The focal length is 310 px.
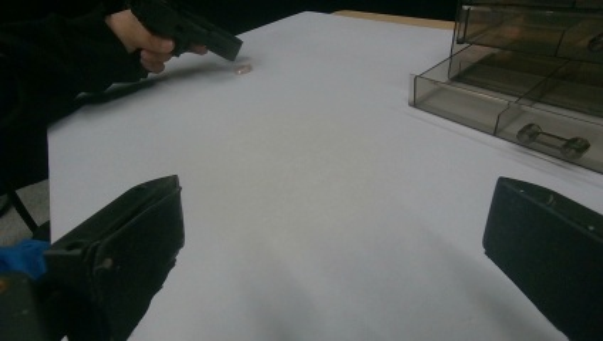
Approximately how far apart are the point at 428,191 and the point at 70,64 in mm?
419

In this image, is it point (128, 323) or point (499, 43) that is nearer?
point (128, 323)

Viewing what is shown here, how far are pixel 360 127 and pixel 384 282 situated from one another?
148 mm

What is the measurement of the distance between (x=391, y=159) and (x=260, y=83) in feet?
0.706

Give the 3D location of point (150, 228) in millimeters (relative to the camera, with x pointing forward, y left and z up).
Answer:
(70, 34, -13)

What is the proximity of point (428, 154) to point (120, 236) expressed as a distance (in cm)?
21.2

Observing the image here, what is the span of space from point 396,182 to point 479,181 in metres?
0.052

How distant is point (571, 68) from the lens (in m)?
0.224

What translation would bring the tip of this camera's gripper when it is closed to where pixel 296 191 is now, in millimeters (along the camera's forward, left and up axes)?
(106, 12, -6)

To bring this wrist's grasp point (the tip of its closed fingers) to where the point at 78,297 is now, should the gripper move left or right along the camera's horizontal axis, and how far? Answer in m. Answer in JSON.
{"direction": "left", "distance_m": 0.049}

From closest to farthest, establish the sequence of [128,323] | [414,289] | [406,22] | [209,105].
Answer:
[128,323], [414,289], [209,105], [406,22]

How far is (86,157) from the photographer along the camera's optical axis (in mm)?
309

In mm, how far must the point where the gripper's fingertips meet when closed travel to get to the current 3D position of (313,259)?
73

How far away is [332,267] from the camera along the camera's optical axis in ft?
0.547

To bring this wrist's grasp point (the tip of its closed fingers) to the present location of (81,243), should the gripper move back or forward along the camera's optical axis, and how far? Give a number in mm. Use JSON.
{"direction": "back", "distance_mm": 56}

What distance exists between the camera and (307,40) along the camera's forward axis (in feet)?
1.572

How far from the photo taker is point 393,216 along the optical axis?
0.614 ft

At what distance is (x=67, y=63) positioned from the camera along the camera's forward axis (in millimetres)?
364

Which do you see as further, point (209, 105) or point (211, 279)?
point (209, 105)

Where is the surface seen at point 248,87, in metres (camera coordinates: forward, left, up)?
(0.375, 0.063, 0.102)

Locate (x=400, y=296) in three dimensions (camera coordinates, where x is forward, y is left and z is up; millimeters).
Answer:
(149, -48, -61)

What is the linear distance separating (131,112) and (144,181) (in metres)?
0.159

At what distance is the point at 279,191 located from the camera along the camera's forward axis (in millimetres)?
222

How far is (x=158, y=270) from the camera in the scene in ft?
0.243

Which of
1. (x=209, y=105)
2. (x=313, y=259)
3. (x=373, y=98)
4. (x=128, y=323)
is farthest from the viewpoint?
(x=209, y=105)

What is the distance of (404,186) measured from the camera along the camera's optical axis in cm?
20.5

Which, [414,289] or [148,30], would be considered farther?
[148,30]
